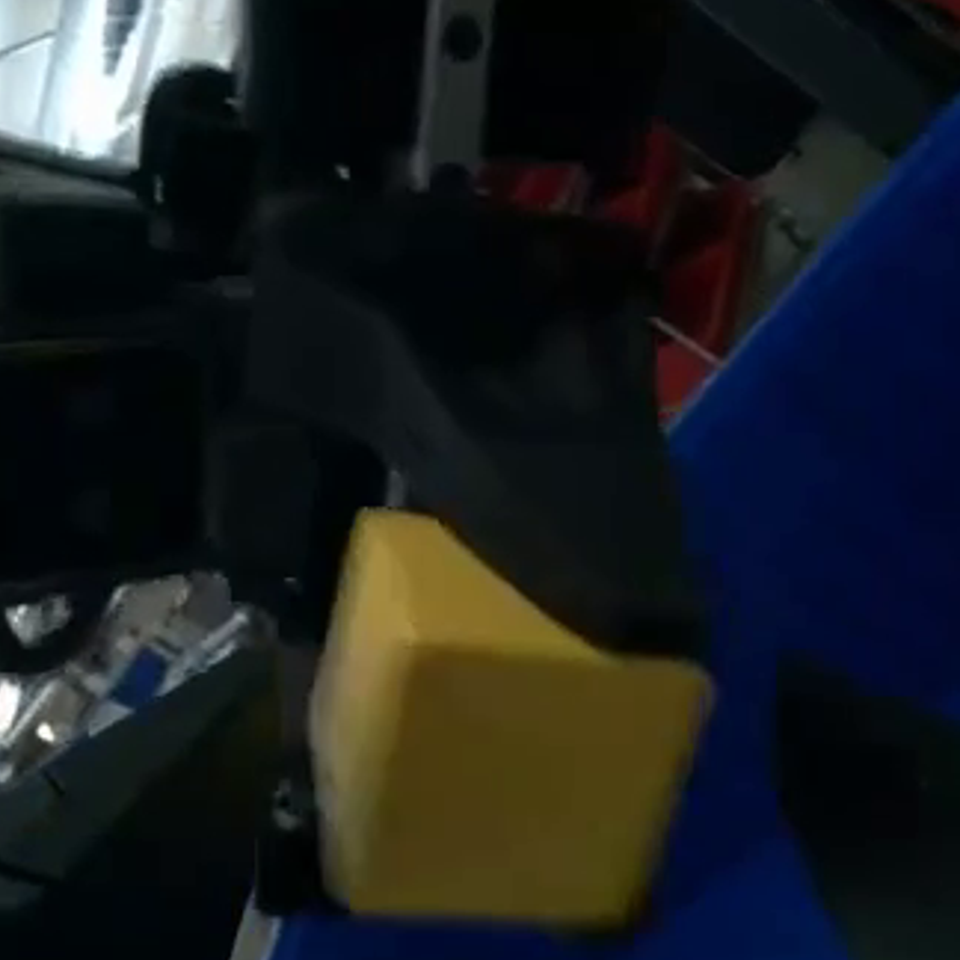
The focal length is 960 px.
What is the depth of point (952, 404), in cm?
40.3
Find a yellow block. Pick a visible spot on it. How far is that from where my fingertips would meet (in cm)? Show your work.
Where the fingertips would meet: at (540, 694), depth ≈ 11.0 cm
Yellow block: at (499, 736), depth ≈ 9.1 cm
Ahead = object depth − fingertip depth = 9.1 − 11.0 = -1.9 cm
Right of the fingertips ≈ -0.6 cm
Down from the fingertips ≈ 0.1 cm
Total distance = √(ahead² + right² + down²) = √((-1.9)² + (-0.6)² + 0.1²) = 2.0 cm
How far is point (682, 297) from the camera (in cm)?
313.3
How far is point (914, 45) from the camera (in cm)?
44.5
